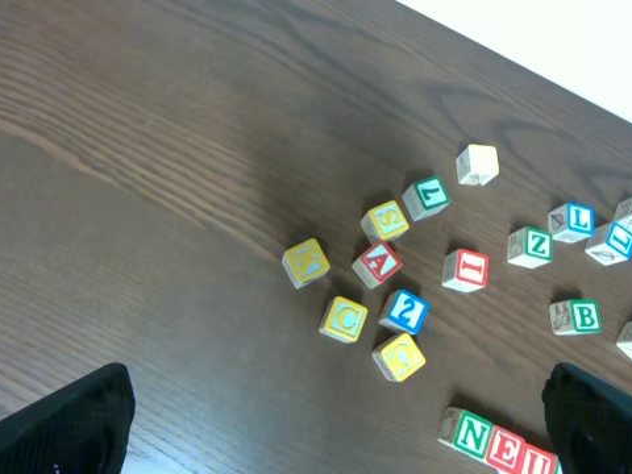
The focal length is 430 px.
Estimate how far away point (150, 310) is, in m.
0.36
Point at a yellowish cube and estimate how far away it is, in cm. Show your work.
Position in the image: (303, 258)
Edges: (287, 272), (323, 254)
Size in the image = √((323 − 287)² + (272 − 254)²) = 40 px
True size ≈ 3.3 cm
Depth = focal length × true size ÷ size in the image = 430 × 3.3 ÷ 40 = 35.5 cm
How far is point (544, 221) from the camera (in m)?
0.46
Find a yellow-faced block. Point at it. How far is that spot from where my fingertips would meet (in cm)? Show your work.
Where the fingertips would meet: pixel (330, 389), depth ≈ 9.5 cm
Yellow-faced block: pixel (345, 317), depth ≈ 35.5 cm
Forward = object depth − fingertip depth = 35.5 − 9.5 = 26.0 cm
Right of the fingertips ≈ 1.0 cm
Down from the fingertips ≈ 3.3 cm
Distance = √(forward² + right² + down²) = √(26.0² + 1.0² + 3.3²) = 26.2 cm
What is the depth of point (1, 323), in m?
0.33
